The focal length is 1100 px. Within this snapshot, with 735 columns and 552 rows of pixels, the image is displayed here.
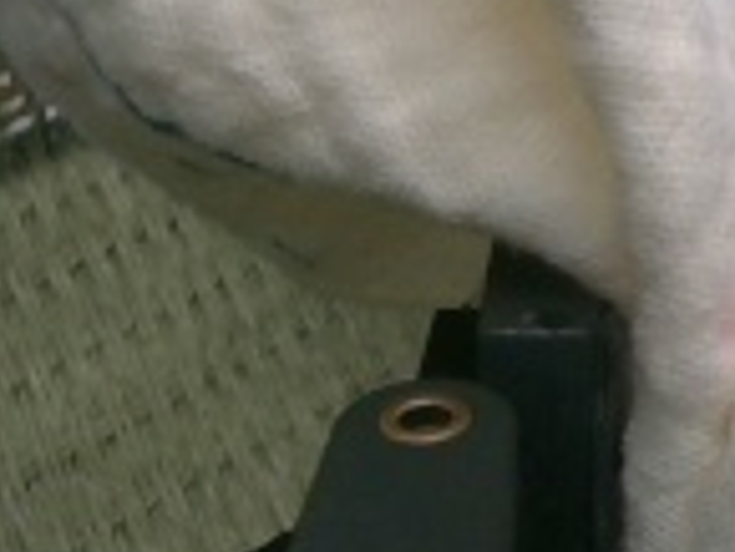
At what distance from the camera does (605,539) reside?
0.086m

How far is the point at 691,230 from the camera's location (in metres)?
0.079

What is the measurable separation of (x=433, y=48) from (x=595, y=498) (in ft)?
0.125

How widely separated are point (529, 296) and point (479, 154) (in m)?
0.012

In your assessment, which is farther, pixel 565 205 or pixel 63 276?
pixel 63 276

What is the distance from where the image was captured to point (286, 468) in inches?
12.49

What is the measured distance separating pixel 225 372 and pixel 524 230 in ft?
0.828

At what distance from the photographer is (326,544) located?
66 millimetres

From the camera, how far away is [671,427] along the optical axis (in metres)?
0.082

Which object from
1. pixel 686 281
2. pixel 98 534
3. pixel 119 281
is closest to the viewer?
pixel 686 281

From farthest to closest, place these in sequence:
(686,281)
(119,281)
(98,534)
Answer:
(119,281), (98,534), (686,281)

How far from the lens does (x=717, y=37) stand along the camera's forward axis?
0.080 metres

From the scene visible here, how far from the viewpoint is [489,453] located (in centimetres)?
7.2

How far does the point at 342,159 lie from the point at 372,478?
0.031 meters

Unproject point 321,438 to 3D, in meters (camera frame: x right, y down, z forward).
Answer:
(-0.011, 0.046, 0.321)

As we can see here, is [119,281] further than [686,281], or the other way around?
[119,281]

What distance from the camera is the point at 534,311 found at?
86 mm

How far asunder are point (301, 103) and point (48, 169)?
0.993ft

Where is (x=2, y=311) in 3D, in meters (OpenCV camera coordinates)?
(-0.103, 0.011, 0.354)

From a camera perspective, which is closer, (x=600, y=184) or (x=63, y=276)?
(x=600, y=184)

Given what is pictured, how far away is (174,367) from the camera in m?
0.338

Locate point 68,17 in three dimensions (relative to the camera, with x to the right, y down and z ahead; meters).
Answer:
(-0.023, -0.021, 0.095)

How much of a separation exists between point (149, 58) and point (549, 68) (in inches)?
1.25
